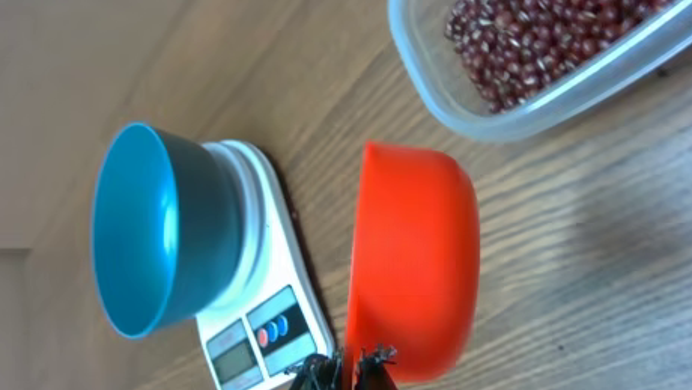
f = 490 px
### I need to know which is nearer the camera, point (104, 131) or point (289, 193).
point (289, 193)

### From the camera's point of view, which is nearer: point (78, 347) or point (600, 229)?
point (600, 229)

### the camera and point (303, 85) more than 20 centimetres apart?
yes

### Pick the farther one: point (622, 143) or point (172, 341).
point (172, 341)

